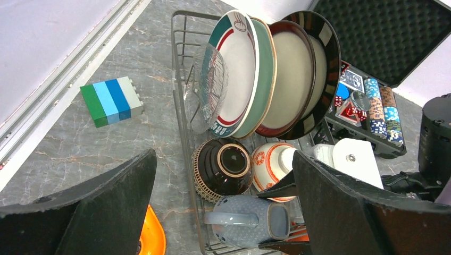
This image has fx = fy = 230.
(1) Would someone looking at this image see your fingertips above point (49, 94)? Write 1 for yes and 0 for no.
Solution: 0.
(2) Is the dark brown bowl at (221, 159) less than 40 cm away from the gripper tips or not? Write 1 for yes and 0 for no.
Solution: 1
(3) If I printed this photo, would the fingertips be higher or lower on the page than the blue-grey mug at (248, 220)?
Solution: Higher.
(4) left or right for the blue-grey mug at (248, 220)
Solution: Right.
